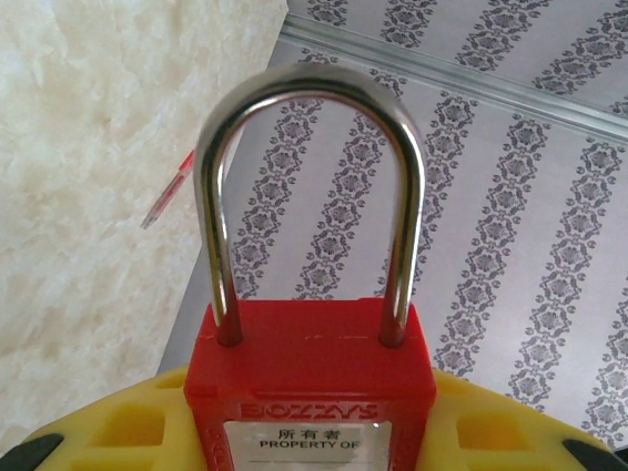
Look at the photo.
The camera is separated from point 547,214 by 77.1 centimeters.
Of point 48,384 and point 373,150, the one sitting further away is point 373,150.
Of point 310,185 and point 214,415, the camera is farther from point 310,185.
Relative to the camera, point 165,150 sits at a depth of 48.0 centimeters.
